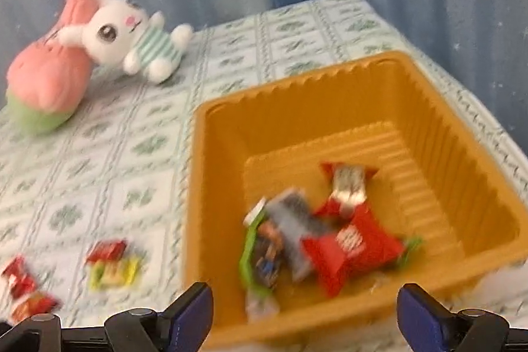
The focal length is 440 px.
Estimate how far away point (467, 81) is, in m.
0.92
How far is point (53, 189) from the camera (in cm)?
49.9
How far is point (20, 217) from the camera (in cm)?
47.4
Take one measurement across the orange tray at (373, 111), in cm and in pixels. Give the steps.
True size ~ 21.4 cm
Edges: (186, 238), (486, 152)
Apparent size = sqrt((486 - 186)**2 + (238 - 152)**2) = 312 px
